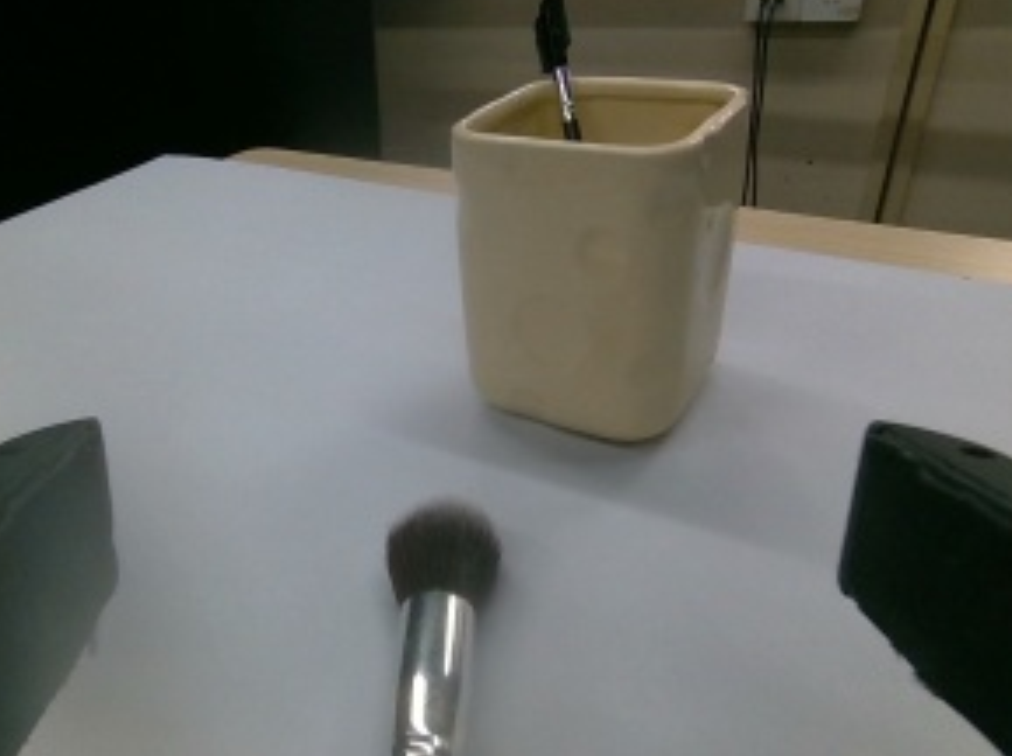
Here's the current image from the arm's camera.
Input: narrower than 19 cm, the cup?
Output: Yes
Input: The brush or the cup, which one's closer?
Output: brush
